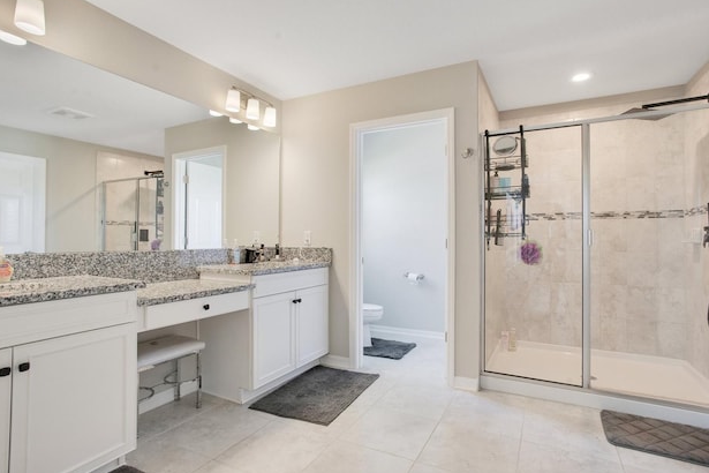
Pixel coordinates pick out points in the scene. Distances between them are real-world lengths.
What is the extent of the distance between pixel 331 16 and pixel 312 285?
77.5 inches

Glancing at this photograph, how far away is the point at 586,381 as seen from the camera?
2561 millimetres

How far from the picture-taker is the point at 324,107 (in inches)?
131

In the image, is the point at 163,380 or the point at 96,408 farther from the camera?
the point at 163,380

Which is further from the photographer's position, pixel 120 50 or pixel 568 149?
pixel 568 149

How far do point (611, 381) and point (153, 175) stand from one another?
3571mm

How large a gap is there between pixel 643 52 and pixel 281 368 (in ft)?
11.4

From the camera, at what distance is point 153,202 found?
2502 millimetres

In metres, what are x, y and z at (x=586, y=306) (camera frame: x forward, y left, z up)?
(2.71, -1.73, -0.52)

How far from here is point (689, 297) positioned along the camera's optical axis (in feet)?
9.44

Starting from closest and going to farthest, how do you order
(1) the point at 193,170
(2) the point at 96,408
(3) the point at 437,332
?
(2) the point at 96,408
(1) the point at 193,170
(3) the point at 437,332

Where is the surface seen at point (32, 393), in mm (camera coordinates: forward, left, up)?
(1435, 1249, -612)

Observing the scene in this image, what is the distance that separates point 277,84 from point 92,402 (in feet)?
8.56

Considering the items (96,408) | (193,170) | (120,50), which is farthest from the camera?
(193,170)

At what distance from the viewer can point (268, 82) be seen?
3124mm

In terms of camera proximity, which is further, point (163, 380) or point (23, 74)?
point (163, 380)

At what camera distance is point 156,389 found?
248 cm

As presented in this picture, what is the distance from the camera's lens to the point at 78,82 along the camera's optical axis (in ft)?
6.81

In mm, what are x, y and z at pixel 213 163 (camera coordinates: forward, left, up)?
(2942, 1127, 587)

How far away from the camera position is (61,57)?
1970mm

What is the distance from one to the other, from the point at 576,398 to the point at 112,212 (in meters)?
3.28

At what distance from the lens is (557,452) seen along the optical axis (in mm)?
1932

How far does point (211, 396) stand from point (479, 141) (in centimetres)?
271
